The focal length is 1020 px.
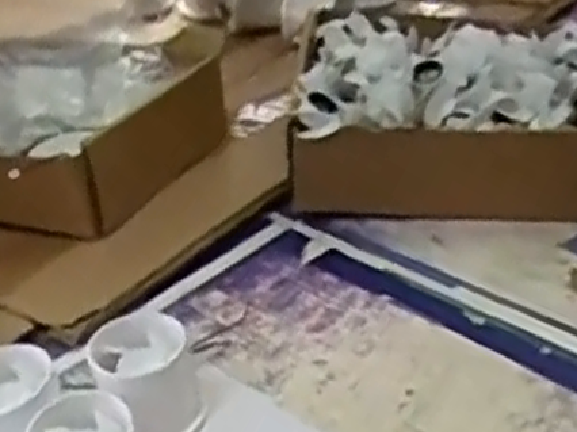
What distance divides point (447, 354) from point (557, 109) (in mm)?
202

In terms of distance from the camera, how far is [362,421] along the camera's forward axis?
0.530 meters

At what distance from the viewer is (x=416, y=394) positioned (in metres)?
0.542

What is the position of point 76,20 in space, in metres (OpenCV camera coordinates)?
(-0.164, -0.151, 0.783)

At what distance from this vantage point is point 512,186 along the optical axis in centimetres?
66.3

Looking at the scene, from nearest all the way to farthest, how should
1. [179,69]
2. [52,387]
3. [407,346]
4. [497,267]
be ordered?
[52,387] < [407,346] < [497,267] < [179,69]

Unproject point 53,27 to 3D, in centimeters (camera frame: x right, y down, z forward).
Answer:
(-18.1, -14.5, 78.3)

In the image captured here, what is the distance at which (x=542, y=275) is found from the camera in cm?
62.4

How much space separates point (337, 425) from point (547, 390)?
11.2 cm

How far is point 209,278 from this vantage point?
65.9 centimetres

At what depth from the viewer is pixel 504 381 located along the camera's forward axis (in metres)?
0.554

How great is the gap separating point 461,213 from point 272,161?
14.5 centimetres

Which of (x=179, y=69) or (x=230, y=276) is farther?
(x=179, y=69)

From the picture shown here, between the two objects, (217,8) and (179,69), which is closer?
(179,69)

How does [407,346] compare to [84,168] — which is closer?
[407,346]

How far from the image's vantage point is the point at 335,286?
62.9cm

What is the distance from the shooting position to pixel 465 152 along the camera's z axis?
2.118 feet

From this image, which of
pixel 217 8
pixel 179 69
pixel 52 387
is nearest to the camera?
pixel 52 387

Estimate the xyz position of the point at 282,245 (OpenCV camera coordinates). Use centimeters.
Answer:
(-0.4, 2.0, 67.4)

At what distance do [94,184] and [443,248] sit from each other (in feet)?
0.753

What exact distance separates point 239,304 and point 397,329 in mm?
98

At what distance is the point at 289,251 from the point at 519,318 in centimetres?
15.5

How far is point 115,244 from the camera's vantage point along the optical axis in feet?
2.642
